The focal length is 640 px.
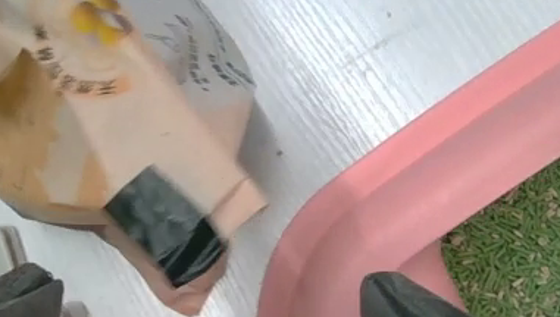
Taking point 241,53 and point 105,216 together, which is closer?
point 105,216

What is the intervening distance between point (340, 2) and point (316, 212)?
13.6cm

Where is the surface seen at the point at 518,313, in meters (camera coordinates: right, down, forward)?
(0.102, 0.068, 0.281)

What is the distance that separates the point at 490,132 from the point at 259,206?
8.5cm

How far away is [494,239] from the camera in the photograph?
11.29 inches

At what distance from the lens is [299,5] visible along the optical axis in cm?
32.7

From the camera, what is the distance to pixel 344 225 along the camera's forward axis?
220 mm

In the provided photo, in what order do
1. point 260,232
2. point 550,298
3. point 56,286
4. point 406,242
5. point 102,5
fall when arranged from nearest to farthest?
point 56,286 → point 102,5 → point 406,242 → point 550,298 → point 260,232

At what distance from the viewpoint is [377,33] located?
1.047ft

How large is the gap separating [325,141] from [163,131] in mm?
165

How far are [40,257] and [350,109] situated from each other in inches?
7.06

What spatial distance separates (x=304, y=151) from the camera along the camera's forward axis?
315 mm

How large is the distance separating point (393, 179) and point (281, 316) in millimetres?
62

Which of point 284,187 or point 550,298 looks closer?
point 550,298

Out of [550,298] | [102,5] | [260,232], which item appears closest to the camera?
[102,5]

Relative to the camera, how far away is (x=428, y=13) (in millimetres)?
317

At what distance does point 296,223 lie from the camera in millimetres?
230

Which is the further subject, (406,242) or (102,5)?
(406,242)

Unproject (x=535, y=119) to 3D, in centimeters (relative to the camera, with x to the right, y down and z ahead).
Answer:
(7.3, -1.1, 19.2)

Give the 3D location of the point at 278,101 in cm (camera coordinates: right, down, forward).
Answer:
(-0.2, -2.8, 32.2)

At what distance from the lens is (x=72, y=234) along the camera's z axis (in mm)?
326

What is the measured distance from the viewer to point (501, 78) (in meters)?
0.227

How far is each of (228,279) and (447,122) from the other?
0.139 metres
